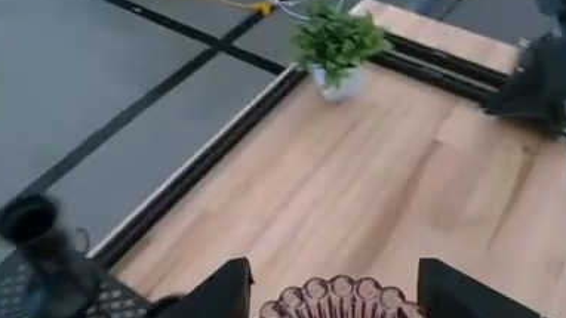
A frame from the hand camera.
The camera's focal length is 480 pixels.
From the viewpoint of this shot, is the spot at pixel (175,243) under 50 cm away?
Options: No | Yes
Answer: No
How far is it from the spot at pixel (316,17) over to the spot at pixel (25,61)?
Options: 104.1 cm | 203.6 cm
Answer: 203.6 cm
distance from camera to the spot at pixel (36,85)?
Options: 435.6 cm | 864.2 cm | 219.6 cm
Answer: 219.6 cm
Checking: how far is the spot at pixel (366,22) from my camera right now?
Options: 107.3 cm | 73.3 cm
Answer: 73.3 cm
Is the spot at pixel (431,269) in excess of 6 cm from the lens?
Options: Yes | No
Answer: Yes
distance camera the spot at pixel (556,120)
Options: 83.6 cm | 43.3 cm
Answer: 43.3 cm
